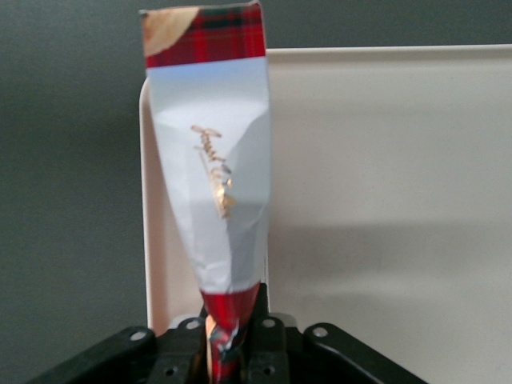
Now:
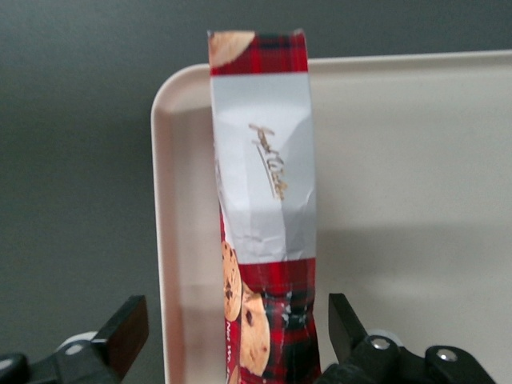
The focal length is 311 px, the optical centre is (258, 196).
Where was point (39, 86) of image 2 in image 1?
[27, 68]
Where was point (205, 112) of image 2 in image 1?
hidden
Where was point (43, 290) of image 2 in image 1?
[32, 272]
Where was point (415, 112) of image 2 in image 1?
[404, 103]
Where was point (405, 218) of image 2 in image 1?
[390, 208]
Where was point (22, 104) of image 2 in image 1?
[9, 87]
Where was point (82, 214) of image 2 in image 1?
[71, 199]
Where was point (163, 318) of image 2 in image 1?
[150, 302]
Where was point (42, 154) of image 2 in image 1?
[31, 138]
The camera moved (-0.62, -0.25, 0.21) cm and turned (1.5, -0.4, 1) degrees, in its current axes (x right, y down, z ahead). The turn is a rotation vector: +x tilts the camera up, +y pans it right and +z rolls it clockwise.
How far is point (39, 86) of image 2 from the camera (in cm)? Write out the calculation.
Same point in image 1: (27, 68)
Lens distortion: small
Without the rotation = (27, 68) rotated by (-1.5, 0.4, -1) degrees = (31, 82)
Shift in x = 31 - 39 = -8 px, too small to triangulate
Depth ≈ 19.1 cm
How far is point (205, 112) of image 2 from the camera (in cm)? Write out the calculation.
Same point in image 1: hidden, so can't triangulate
Depth ≈ 19.5 cm
